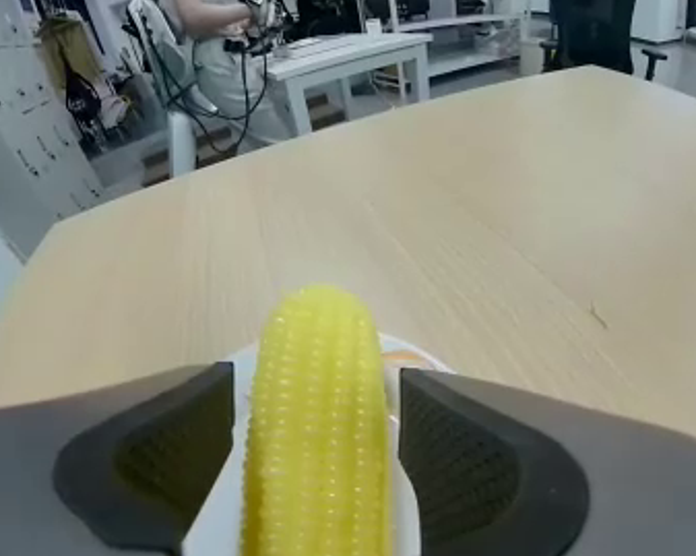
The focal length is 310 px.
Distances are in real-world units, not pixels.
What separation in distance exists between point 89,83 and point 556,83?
3.478 m

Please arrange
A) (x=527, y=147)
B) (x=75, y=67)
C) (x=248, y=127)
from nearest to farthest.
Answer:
(x=527, y=147)
(x=248, y=127)
(x=75, y=67)

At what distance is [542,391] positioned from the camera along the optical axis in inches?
5.46

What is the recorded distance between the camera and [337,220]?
0.818 feet

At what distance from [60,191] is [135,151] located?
102.5 centimetres

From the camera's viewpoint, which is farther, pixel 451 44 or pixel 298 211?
pixel 451 44

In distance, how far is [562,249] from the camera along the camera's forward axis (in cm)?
19.1

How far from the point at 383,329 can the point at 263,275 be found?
96mm

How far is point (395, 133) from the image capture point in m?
0.341

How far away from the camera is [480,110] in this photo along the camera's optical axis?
354 millimetres

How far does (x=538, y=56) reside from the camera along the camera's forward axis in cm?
234.0

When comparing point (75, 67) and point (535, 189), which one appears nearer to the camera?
point (535, 189)

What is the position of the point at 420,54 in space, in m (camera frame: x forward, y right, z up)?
(0.905, 0.271, 0.768)

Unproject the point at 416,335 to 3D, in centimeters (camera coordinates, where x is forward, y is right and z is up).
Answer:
(17.1, 3.7, -3.2)

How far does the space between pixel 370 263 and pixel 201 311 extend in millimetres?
122

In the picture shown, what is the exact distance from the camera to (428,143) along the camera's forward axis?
312 millimetres

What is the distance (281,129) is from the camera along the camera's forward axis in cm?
111.9

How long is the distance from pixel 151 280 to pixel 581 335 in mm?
300

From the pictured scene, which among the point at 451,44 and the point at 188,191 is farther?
the point at 451,44

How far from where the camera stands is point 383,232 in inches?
9.13

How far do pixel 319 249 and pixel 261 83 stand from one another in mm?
1018

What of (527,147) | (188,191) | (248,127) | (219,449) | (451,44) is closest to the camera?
(219,449)

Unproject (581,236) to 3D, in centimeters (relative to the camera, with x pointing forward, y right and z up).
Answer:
(19.4, 16.5, 2.3)
